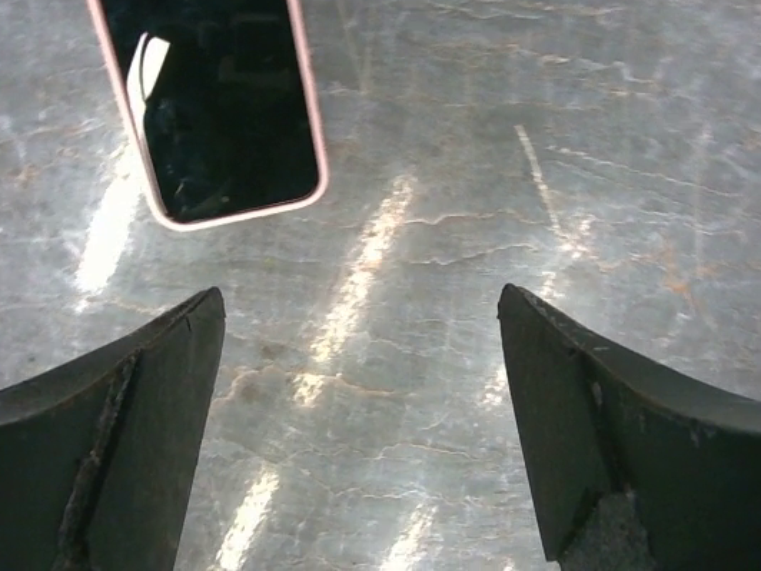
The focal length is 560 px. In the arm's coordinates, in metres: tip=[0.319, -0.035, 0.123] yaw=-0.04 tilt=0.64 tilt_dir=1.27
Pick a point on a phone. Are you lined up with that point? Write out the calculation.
Phone: at (202, 40)
Spot straight below the gripper: (317, 206)
Gap right in the picture ≈ -0.045 m
Gap up in the picture ≈ 0.071 m
Picture right, in the arm's axes = (cos(yaw), sin(yaw)) = (cos(-0.04), sin(-0.04)) = (0.999, -0.040)
Picture up, in the arm's axes = (-sin(yaw), cos(yaw)) = (0.040, 0.999)
Move = gap right × picture right + gap up × picture up = -0.045 × (0.999, -0.040) + 0.071 × (0.040, 0.999) = (-0.042, 0.073) m
New position = tip + move = (0.319, -0.035) + (-0.042, 0.073) = (0.277, 0.038) m
Length of the move = √((-0.042)² + 0.073²) = 0.084 m
Lined up (within 0.02 m)? 0.084 ≥ 0.02, so no
